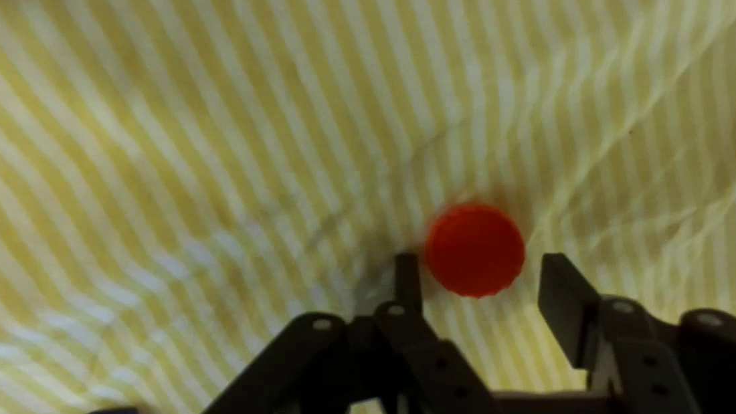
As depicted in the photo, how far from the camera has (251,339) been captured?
0.158 metres

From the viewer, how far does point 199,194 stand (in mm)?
135

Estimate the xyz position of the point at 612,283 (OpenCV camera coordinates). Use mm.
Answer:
(92, 29, 179)

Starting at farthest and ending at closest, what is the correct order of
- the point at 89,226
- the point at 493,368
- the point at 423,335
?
the point at 493,368, the point at 89,226, the point at 423,335

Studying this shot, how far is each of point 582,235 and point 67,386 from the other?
0.565 feet

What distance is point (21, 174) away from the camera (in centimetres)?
12.5

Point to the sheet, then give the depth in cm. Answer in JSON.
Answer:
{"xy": [165, 180], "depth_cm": 13.2}

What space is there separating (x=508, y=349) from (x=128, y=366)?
12.9 cm

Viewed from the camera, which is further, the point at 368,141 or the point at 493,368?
the point at 493,368

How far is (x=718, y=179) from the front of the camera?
16.4cm

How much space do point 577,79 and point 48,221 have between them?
148mm

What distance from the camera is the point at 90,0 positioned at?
11.3 centimetres

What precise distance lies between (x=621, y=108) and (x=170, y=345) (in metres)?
0.158

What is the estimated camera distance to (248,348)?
15.9cm

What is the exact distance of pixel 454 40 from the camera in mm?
129

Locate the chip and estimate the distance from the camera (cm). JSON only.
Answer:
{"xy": [476, 249], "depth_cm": 15.5}

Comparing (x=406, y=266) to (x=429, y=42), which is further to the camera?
(x=406, y=266)

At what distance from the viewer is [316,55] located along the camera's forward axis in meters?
0.126

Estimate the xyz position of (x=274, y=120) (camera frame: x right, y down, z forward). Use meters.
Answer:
(-0.024, -0.023, 0.131)
